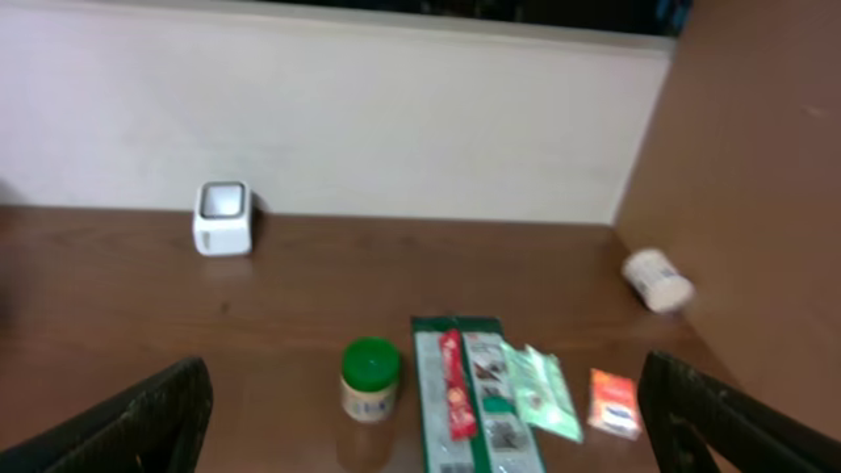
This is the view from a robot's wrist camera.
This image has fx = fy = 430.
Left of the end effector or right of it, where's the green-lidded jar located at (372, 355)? left
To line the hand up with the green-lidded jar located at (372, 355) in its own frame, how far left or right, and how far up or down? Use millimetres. left: 53 millimetres, down: 262 millimetres
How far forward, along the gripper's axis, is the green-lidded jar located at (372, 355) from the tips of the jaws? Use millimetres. 321 millimetres
